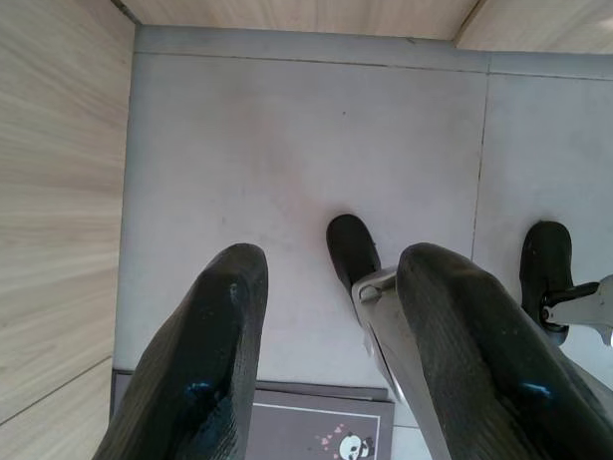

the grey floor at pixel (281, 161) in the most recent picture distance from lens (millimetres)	668
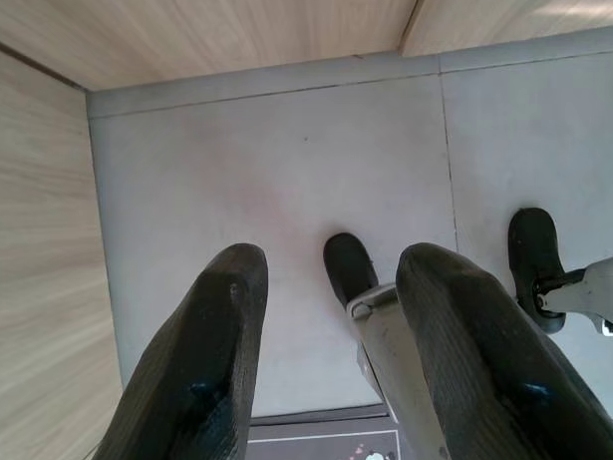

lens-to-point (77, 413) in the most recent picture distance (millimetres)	557
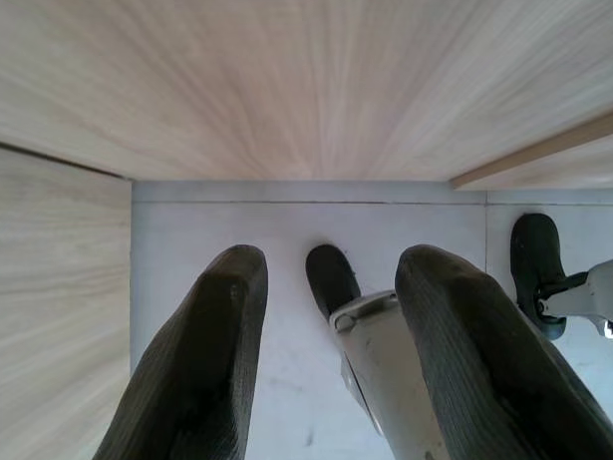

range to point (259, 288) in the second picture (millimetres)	91
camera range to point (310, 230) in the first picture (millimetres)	670
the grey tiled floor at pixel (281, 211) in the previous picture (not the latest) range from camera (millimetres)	669
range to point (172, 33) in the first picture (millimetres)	664
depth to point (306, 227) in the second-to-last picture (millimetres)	669
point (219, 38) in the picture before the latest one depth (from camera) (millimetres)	522
